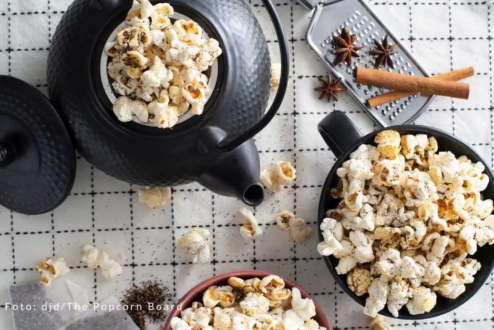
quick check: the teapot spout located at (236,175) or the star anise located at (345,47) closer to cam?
The teapot spout, I think.
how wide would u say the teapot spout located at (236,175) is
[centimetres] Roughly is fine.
roughly 4 centimetres
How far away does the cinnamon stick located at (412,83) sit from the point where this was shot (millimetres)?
Maybe 560 millimetres.
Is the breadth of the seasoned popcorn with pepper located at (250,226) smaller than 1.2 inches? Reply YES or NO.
YES
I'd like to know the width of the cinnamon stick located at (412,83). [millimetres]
About 11 millimetres.
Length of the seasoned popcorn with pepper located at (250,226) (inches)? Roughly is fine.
I'd put the seasoned popcorn with pepper located at (250,226) at 1 inch.
